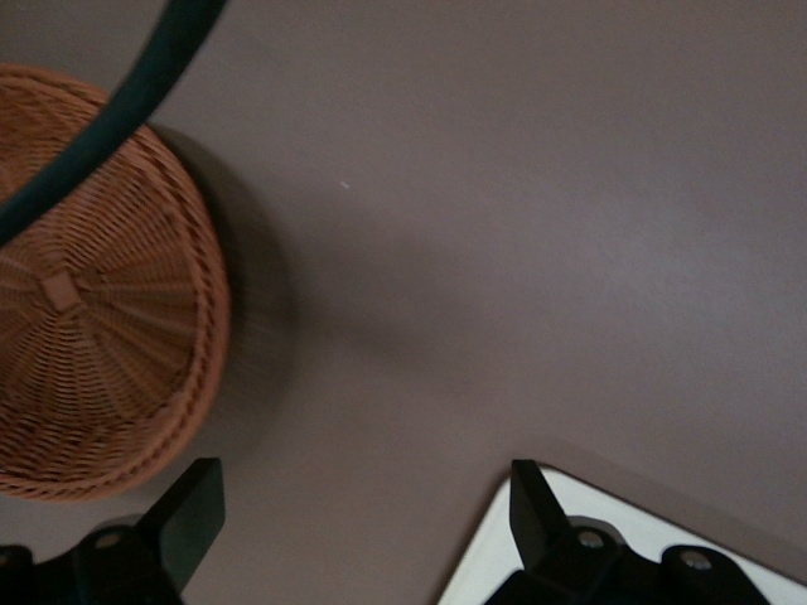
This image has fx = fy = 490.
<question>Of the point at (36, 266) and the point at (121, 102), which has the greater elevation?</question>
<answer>the point at (121, 102)</answer>
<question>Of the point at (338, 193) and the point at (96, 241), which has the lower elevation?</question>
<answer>the point at (338, 193)</answer>
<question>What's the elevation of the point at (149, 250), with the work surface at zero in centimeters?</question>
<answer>~1.8cm</answer>
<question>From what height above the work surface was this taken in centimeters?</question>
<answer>~34.0cm</answer>
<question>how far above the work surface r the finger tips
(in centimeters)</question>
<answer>~18.9cm</answer>
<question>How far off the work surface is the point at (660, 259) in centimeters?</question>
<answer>~0.0cm</answer>
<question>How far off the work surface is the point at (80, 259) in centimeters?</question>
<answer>~2.1cm</answer>
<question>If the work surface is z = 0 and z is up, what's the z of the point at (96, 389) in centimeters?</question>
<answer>~1.7cm</answer>
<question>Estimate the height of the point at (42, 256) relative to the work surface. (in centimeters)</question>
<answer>~2.2cm</answer>
